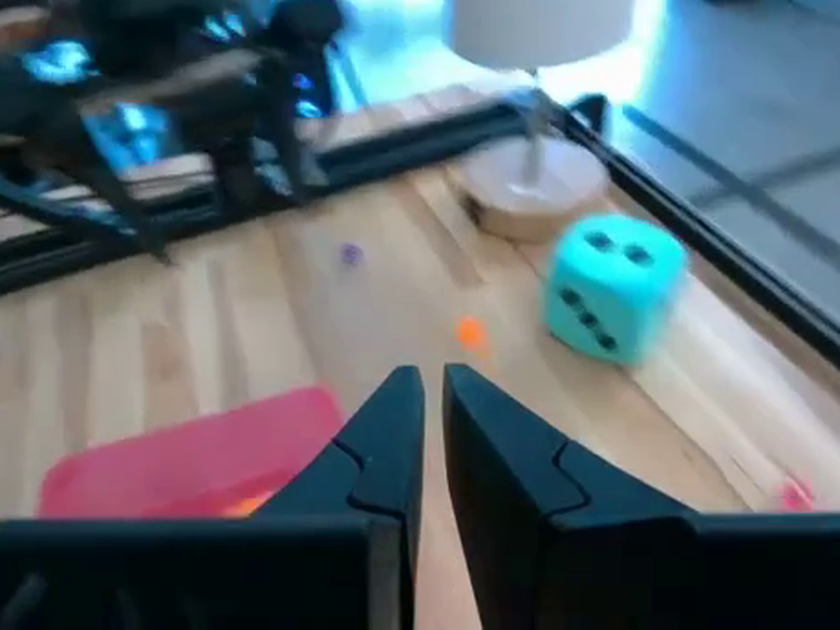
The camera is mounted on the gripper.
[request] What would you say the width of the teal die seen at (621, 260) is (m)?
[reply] About 0.083 m, judging by the image.
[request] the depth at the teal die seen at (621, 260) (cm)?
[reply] 42.0 cm from the camera.
